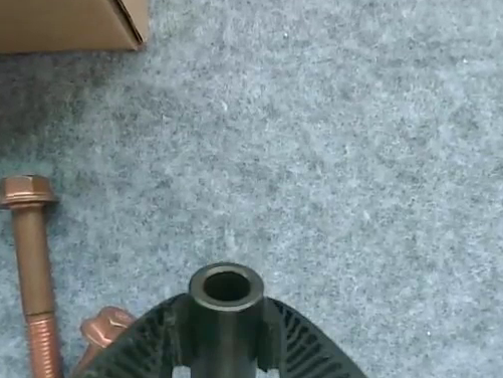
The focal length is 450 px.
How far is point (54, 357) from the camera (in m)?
0.15
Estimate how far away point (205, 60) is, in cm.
16.1
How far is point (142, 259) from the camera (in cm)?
15.6
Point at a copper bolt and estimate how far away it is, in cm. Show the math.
Position in the image: (24, 194)
Opposite edges: (18, 176), (62, 368)
Apparent span = √((62 − 18)² + (368 − 176)²) = 197 px
Physical span ≈ 6.4 cm
Depth = focal length × physical span / apparent span = 450 × 6.4 / 197 = 14.6 cm
